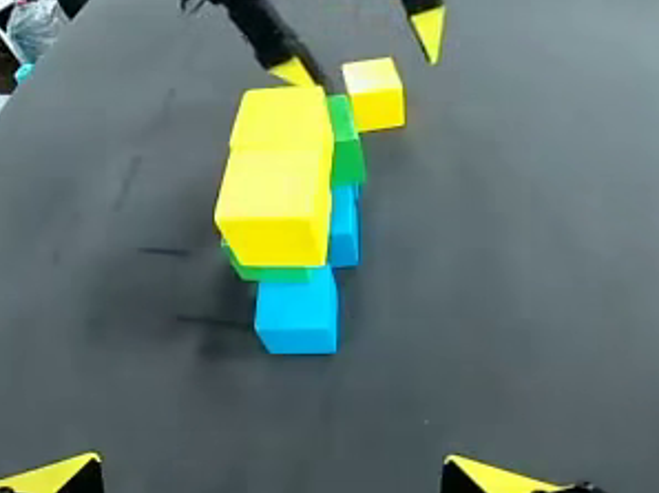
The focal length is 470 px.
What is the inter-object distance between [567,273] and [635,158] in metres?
0.107

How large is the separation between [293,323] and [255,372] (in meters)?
0.039

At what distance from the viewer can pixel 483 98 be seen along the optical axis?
28.0cm

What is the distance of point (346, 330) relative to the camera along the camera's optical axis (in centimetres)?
21.0

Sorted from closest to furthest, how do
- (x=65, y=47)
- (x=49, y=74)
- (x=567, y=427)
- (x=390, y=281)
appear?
(x=567, y=427)
(x=390, y=281)
(x=49, y=74)
(x=65, y=47)

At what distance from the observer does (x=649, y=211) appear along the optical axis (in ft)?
0.734

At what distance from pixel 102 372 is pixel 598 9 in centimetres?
47.8

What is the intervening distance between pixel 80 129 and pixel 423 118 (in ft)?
0.837

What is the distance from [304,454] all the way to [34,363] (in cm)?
16.2

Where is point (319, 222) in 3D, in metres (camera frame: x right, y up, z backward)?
(-0.003, 0.008, -0.150)

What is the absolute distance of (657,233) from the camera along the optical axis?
0.216 m

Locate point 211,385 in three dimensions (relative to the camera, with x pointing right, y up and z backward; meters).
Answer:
(-0.054, -0.064, -0.203)

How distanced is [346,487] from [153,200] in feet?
0.645

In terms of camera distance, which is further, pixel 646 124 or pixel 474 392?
pixel 646 124

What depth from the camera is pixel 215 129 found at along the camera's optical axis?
0.294 meters

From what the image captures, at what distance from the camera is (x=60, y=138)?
0.321 metres

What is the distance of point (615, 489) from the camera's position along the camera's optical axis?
155 mm

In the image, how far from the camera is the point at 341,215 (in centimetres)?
20.7

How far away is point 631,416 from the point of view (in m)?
0.170

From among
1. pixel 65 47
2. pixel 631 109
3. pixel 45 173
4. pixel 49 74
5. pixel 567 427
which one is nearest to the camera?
pixel 567 427

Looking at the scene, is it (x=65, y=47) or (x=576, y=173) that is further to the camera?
(x=65, y=47)

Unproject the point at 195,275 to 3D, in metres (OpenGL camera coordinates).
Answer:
(-0.070, -0.015, -0.236)

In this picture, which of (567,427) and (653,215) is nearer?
(567,427)
